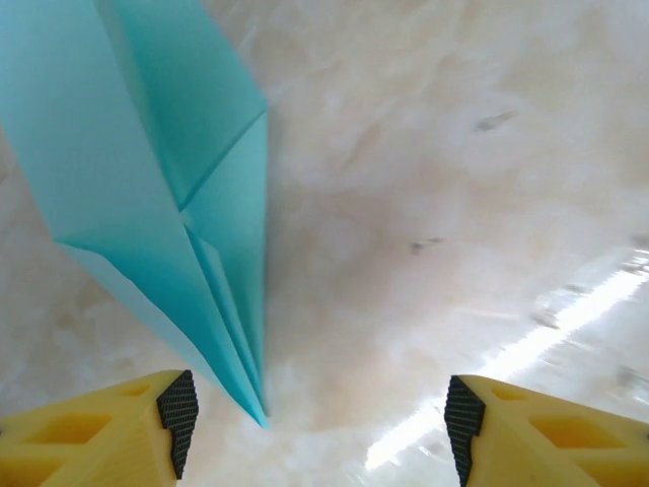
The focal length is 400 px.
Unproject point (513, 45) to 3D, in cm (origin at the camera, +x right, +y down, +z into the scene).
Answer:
(7.4, -7.6, 14.8)

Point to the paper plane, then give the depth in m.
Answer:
[172,203], 0.169 m

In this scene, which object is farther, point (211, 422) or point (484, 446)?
point (211, 422)

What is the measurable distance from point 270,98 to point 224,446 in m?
0.16

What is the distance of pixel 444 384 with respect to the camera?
0.16 meters

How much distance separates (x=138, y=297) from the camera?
7.15 inches

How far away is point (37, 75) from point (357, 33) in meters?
0.14

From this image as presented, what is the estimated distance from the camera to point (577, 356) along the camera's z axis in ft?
0.50

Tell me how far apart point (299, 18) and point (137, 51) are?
73mm

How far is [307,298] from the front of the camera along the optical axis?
171 mm

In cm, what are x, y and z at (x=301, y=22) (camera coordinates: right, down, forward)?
(-0.7, -9.1, 16.1)

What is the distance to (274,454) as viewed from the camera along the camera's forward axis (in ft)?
0.59

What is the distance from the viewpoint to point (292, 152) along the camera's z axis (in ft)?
0.55

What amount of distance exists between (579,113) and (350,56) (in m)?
0.09

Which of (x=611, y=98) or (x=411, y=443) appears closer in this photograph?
(x=611, y=98)

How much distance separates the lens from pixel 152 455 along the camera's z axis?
0.07 meters

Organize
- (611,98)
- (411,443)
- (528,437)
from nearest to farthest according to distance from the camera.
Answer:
(528,437) < (611,98) < (411,443)

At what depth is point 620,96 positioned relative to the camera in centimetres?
14.4
